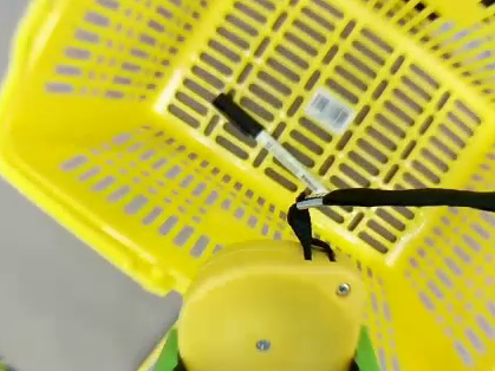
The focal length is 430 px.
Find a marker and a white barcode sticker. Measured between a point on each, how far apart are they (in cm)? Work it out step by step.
Marker: at (225, 105), depth ~ 36.5 cm
White barcode sticker: at (325, 106), depth ~ 36.7 cm
Offset in the image plane ~ 8.8 cm
Depth offset = 36.7 - 36.5 = 0.2 cm
Distance = sqrt(offset in the image plane**2 + depth offset**2) = sqrt(8.8**2 + 0.2**2) = 8.8 cm
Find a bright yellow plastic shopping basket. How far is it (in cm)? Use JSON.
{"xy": [461, 67], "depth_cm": 32.3}
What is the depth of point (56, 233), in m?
0.426
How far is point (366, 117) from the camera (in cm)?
36.7
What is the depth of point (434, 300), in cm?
32.0
